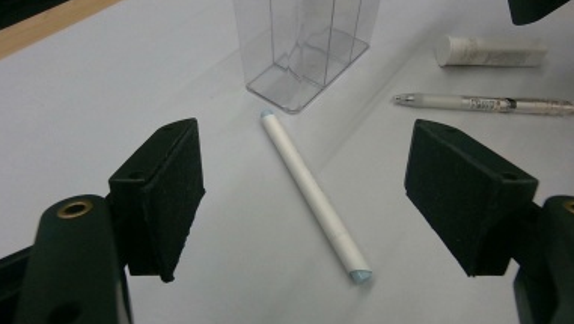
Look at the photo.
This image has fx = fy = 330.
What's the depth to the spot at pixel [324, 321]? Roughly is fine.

approximately 0.18 m

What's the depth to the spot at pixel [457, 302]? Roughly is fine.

approximately 0.19 m

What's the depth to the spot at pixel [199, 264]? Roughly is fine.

approximately 0.20 m

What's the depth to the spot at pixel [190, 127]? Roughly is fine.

approximately 0.10 m

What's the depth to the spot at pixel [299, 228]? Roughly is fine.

approximately 0.22 m

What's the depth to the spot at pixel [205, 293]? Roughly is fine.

approximately 0.19 m

